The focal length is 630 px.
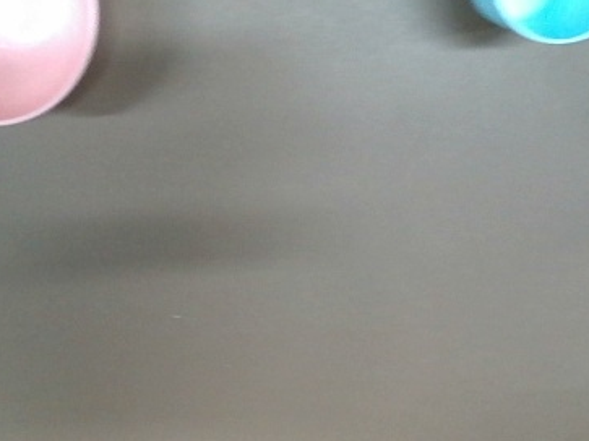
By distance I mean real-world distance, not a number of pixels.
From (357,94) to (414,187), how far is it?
74mm

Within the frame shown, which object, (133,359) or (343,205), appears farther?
(133,359)

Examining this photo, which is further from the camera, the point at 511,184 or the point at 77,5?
the point at 511,184

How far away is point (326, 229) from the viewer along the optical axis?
0.44 meters

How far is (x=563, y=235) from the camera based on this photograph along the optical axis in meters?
0.45

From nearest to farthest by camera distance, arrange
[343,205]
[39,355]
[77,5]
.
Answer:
1. [77,5]
2. [343,205]
3. [39,355]

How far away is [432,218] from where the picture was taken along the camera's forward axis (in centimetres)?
44.1

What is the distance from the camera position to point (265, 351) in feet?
1.54

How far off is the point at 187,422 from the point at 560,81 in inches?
14.47

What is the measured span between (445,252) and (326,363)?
0.12 meters

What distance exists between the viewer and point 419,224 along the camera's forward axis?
442 millimetres

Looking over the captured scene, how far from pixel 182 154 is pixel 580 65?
267 mm

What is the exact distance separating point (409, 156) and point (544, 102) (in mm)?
94

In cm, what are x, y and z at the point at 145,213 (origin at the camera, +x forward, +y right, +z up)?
(44.0, -10.4, 0.5)

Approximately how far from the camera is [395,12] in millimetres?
404

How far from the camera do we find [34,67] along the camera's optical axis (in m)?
0.40

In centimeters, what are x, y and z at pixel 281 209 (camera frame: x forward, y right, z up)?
(43.9, -0.9, 0.7)

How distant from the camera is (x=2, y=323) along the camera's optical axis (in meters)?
0.46

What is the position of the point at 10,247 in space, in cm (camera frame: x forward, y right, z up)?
(44.7, -20.2, -1.9)

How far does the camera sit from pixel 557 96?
41.8 cm

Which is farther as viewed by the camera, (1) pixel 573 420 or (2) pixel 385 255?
(1) pixel 573 420

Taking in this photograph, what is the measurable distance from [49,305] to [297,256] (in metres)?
0.19

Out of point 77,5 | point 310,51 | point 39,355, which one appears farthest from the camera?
point 39,355
